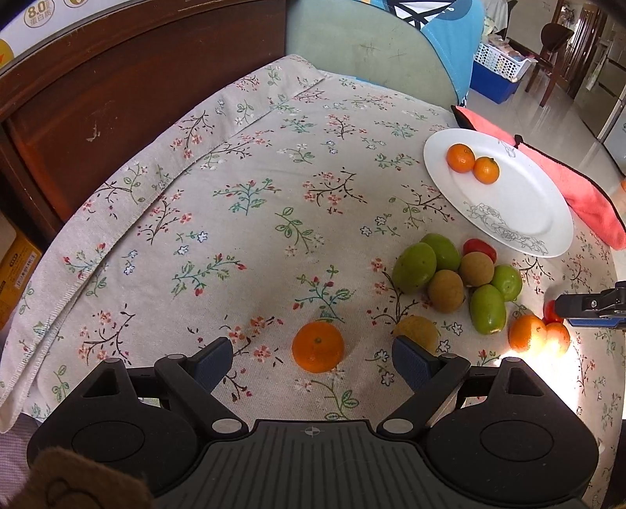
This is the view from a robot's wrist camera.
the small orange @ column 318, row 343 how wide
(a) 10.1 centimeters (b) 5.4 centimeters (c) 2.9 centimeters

(c) 2.9 centimeters

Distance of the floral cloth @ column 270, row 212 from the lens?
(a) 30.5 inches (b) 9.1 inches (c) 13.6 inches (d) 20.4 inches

(b) 9.1 inches

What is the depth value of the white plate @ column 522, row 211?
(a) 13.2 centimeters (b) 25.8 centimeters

(b) 25.8 centimeters

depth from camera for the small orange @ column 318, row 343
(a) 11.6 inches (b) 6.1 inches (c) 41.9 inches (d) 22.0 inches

(b) 6.1 inches

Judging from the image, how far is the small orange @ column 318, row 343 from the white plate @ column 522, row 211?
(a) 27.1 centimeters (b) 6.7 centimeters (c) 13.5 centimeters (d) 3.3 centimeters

(a) 27.1 centimeters

